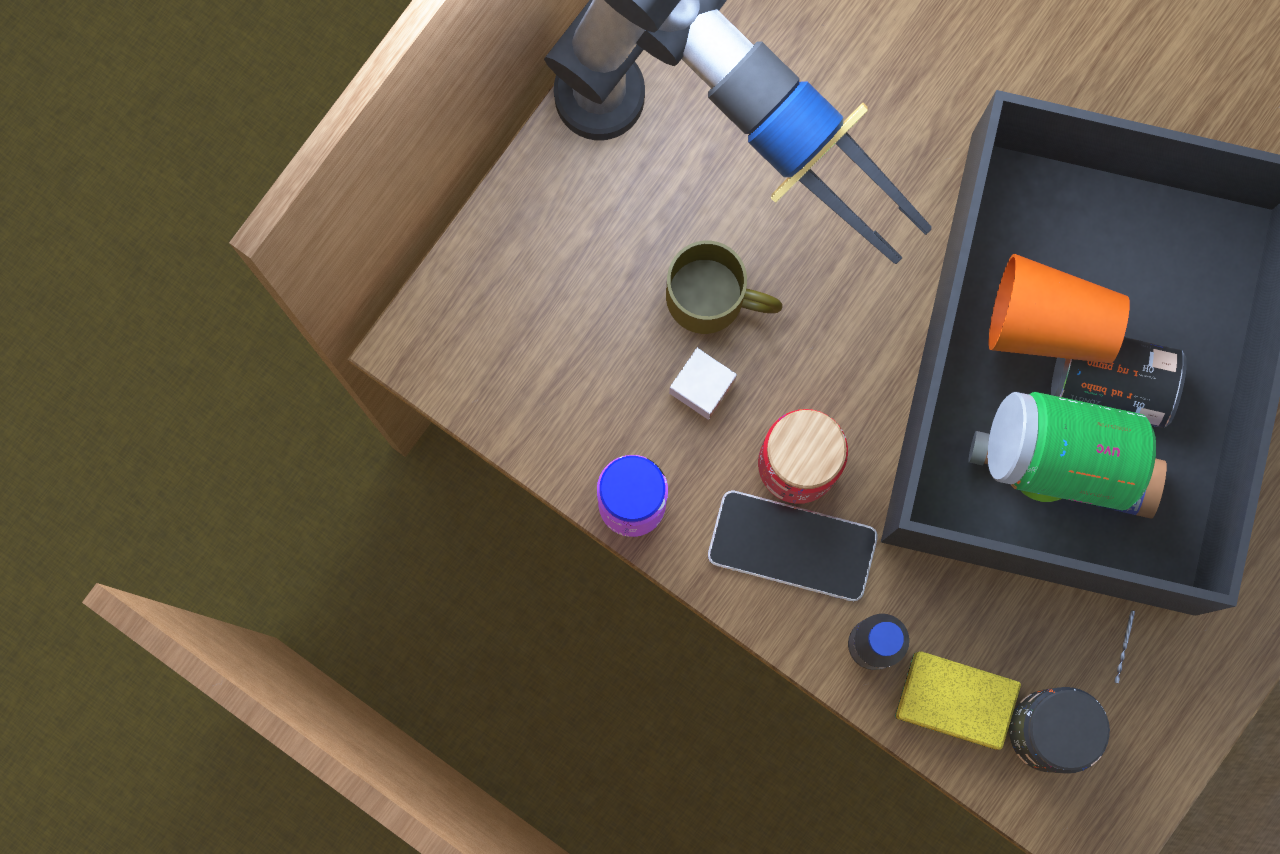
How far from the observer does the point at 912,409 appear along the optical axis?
2.485 m

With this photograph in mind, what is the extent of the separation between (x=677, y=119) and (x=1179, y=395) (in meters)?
0.537

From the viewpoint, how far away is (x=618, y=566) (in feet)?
11.035

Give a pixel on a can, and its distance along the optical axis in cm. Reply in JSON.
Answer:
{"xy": [1127, 380], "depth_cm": 243.9}

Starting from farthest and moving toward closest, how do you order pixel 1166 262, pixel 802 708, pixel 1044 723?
1. pixel 802 708
2. pixel 1166 262
3. pixel 1044 723

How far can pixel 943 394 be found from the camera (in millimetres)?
2511

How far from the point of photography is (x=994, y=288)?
8.278 feet

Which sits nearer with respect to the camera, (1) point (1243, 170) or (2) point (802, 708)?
(1) point (1243, 170)

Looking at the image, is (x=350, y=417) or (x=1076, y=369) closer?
(x=1076, y=369)

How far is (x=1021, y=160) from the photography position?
2.538 meters

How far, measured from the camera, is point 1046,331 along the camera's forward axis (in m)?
2.380

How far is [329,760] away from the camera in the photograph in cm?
220.7

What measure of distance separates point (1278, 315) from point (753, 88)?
21.75 inches

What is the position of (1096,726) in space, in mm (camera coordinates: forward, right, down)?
(2361, 403, 264)

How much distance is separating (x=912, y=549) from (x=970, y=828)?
0.931 meters

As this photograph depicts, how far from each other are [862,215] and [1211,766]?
607 mm

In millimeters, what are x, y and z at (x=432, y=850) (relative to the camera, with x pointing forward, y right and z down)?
(2199, -170, 348)

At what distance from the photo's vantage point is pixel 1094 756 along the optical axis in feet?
7.736
